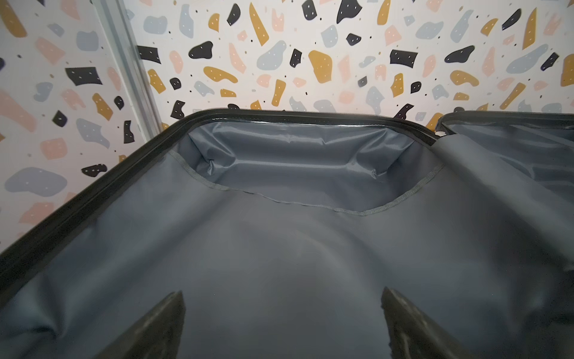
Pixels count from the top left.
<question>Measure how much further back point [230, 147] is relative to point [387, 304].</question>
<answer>Point [230, 147] is 0.310 m farther back.</answer>
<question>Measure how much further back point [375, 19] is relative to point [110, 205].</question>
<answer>Point [375, 19] is 0.149 m farther back.</answer>
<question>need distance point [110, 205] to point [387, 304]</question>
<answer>Somewhere around 0.256 m.</answer>
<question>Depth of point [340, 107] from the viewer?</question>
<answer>Maybe 0.434 m.</answer>
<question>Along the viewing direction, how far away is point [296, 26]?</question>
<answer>Point [296, 26] sits about 0.361 m away.</answer>
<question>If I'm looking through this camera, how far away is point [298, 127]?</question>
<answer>Looks like 0.383 m.</answer>
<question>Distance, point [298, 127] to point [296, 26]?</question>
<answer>It's about 0.166 m.</answer>
